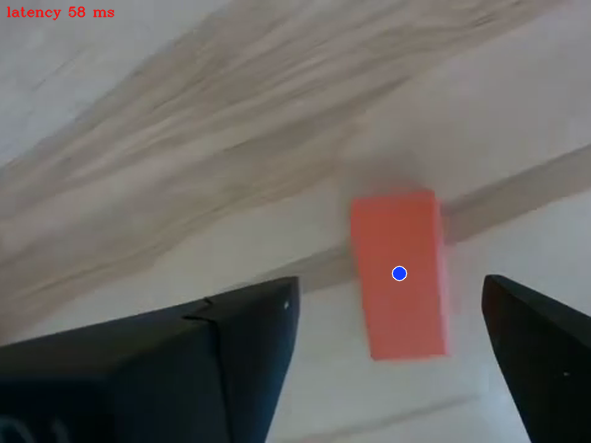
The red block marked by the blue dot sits 3 cm from the gripper's fingertips.
